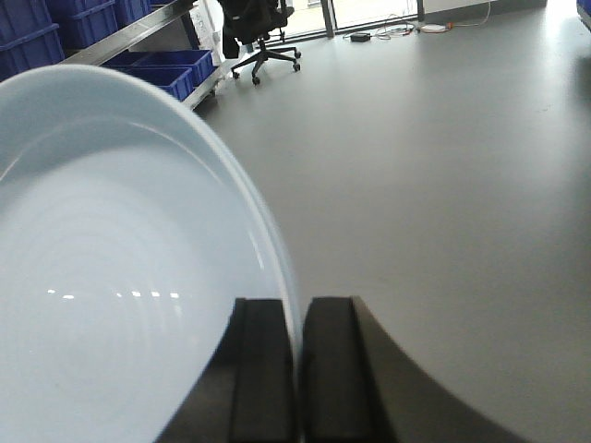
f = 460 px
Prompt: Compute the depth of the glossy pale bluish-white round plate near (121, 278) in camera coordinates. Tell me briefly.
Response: Approximately 15 cm.

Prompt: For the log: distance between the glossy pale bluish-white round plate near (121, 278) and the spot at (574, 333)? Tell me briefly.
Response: Just about 133 cm.

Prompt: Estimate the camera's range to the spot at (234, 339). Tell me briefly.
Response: That's 10 cm.

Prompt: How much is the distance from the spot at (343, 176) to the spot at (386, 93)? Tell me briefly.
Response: Around 97 cm.

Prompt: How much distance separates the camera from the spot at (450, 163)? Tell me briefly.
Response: Maybe 200 cm.

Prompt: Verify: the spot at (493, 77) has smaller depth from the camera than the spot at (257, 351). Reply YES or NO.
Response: NO

